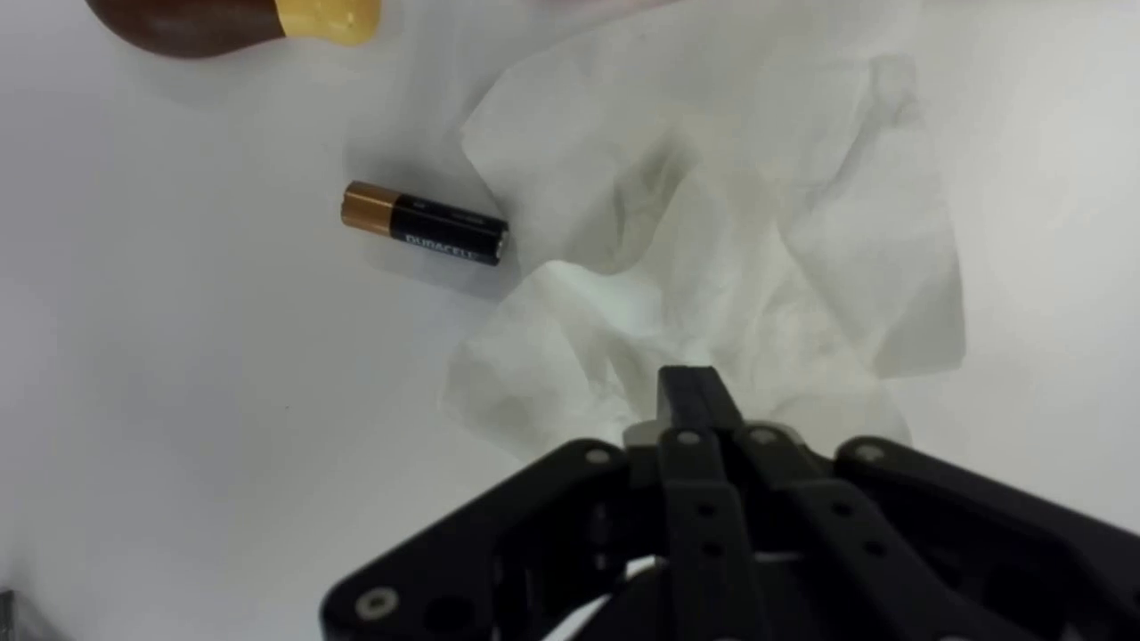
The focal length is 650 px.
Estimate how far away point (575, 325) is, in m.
0.189
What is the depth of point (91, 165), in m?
0.206
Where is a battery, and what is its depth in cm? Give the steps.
Pixel: (427, 223)
Opposite edges: (342, 201), (505, 245)
Size in the image = sqrt((505 - 342)^2 + (245 - 201)^2) = 169 px
Actual size: about 4.8 cm
Depth = focal length * actual size / size in the image = 650 * 4.8 / 169 = 18.5 cm
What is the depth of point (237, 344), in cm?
21.8
